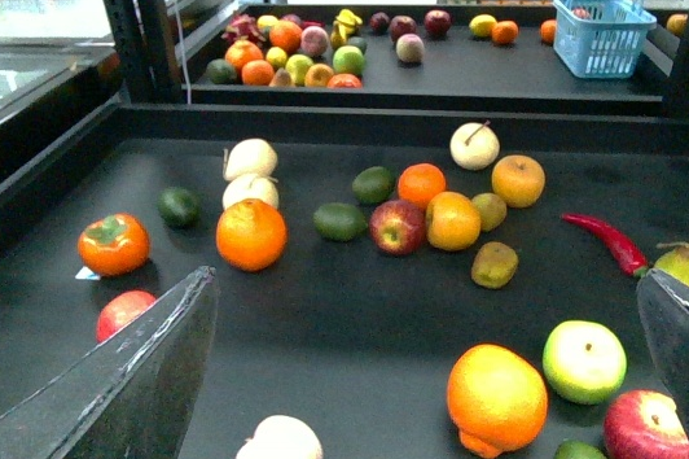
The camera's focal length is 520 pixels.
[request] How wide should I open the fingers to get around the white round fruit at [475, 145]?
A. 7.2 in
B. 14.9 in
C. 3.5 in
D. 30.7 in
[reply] C
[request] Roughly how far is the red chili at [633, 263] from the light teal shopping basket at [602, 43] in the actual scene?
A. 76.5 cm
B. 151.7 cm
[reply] A
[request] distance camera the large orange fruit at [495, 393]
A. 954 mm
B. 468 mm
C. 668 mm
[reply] B
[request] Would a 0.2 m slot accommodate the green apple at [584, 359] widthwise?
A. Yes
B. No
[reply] A
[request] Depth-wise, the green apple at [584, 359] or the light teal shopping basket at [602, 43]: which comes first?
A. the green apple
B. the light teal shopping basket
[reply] A
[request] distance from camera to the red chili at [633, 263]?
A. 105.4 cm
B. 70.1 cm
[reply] B
